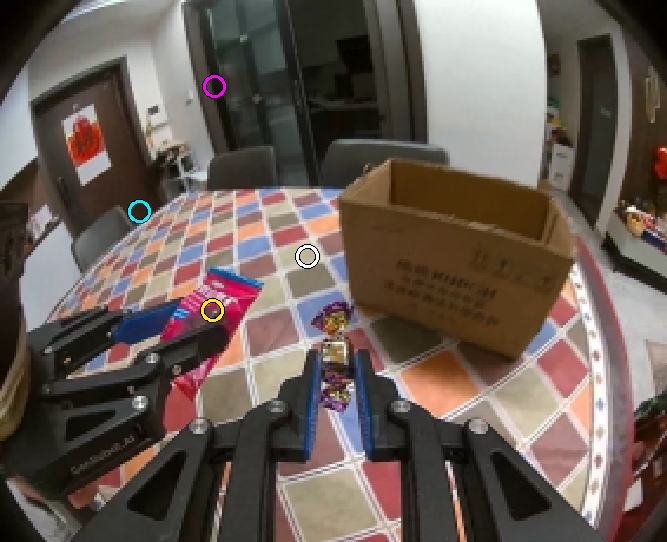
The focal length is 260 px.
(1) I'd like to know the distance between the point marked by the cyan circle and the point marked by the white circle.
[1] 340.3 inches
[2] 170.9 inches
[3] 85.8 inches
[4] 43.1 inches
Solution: [3]
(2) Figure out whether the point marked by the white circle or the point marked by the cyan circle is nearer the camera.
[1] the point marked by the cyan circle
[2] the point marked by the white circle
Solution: [2]
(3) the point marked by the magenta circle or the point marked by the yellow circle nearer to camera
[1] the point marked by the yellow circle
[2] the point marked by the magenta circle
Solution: [1]
